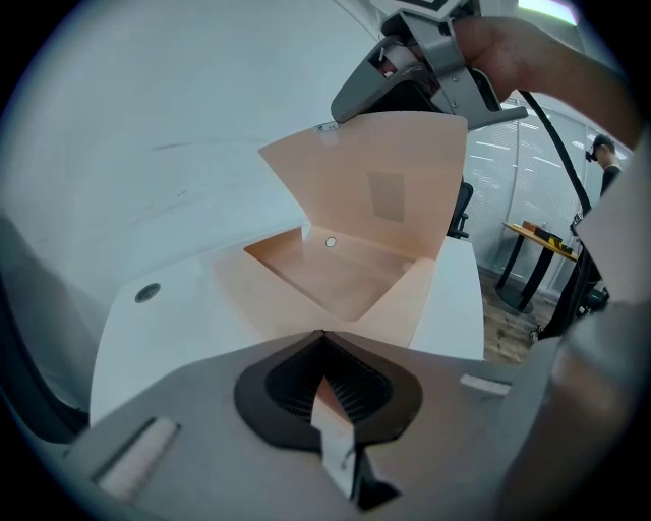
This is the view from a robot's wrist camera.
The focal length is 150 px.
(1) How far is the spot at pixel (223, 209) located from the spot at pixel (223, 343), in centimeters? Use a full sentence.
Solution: The distance from the spot at pixel (223, 209) to the spot at pixel (223, 343) is 38.0 centimeters.
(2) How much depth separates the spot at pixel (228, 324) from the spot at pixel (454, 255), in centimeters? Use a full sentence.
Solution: The spot at pixel (454, 255) is farther from the camera than the spot at pixel (228, 324) by 14.6 centimeters.
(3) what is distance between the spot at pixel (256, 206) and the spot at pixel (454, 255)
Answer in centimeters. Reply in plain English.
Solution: Straight-line distance, the spot at pixel (256, 206) to the spot at pixel (454, 255): 60.4 centimeters.
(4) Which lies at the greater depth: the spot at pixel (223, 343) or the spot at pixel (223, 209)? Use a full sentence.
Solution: Looking at the spot at pixel (223, 343) and the spot at pixel (223, 209), the one further back is the spot at pixel (223, 209).
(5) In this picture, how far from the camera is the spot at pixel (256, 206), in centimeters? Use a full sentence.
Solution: Relative to the camera, the spot at pixel (256, 206) sits at a depth of 46.7 centimeters.
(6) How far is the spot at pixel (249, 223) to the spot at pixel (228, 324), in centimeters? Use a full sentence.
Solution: Between the spot at pixel (249, 223) and the spot at pixel (228, 324), the distance is 36.3 centimeters.
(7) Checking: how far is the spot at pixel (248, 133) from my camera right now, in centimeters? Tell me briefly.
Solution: The depth of the spot at pixel (248, 133) is 36.1 centimeters.
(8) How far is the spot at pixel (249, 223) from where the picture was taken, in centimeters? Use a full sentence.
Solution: The camera is separated from the spot at pixel (249, 223) by 46.5 centimeters.
